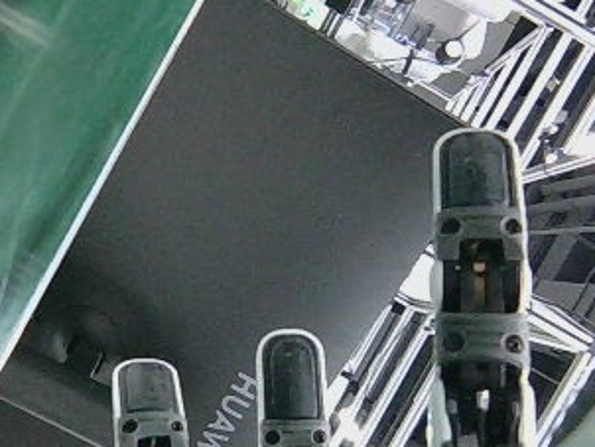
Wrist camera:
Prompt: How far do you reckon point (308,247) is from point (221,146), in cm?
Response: The distance is about 8.1 cm.

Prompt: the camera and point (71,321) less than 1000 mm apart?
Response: Yep.

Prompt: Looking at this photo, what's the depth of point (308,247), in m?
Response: That's 0.566 m.

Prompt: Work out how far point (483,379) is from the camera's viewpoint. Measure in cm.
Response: It's 18.1 cm away.

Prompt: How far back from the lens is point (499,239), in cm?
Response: 18.8 cm or so.

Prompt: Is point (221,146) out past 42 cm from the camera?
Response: Yep.

